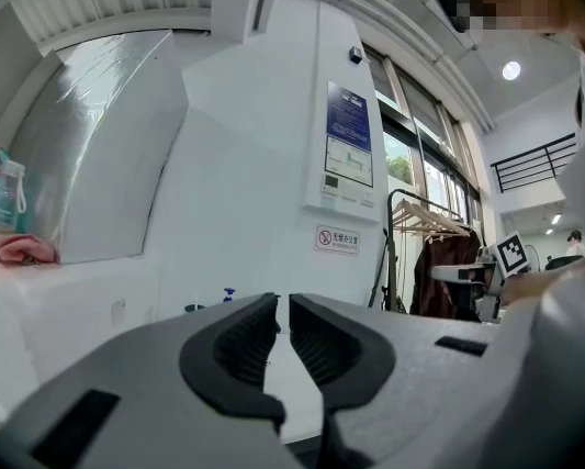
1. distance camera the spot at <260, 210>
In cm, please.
It's roughly 66.0 cm from the lens.
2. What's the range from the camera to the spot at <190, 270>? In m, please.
Roughly 0.557 m from the viewpoint.
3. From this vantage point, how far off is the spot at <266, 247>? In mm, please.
About 663 mm from the camera.
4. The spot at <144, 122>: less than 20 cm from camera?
nope
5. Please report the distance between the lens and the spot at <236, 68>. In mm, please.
Depth: 631 mm.
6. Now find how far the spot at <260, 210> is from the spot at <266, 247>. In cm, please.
Just about 15.4 cm.
